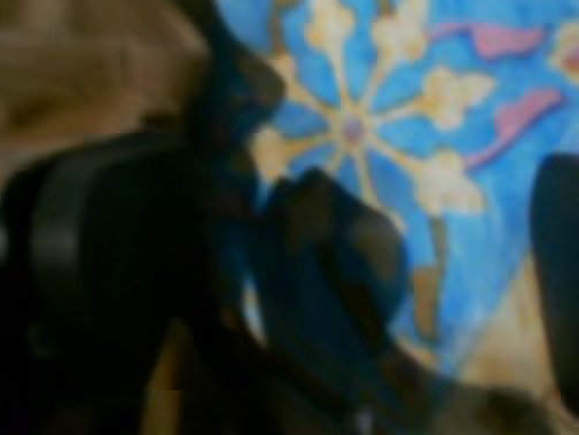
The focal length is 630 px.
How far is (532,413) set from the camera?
4.37 inches

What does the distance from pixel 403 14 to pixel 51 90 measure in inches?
2.70

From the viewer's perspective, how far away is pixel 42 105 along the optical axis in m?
0.123

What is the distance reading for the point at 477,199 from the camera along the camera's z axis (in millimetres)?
115

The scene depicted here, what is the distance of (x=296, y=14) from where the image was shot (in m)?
0.132

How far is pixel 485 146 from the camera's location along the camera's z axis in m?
0.115

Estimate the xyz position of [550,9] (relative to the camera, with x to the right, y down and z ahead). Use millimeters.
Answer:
(47, -37, 110)

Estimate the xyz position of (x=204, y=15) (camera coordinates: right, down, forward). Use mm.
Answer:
(-17, -42, 132)

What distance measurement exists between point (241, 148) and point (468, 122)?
0.160 ft

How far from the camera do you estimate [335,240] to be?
0.419ft

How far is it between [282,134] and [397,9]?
0.034 meters

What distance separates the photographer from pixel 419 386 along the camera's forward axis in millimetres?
120

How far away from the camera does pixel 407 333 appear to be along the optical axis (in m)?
0.121

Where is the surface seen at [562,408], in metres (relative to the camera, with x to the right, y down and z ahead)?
(0.049, 0.034, 0.109)

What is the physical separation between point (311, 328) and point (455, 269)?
0.033 meters

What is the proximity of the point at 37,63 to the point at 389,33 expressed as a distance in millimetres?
67

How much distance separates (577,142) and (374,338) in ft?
0.174

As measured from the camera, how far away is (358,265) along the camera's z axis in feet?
0.412
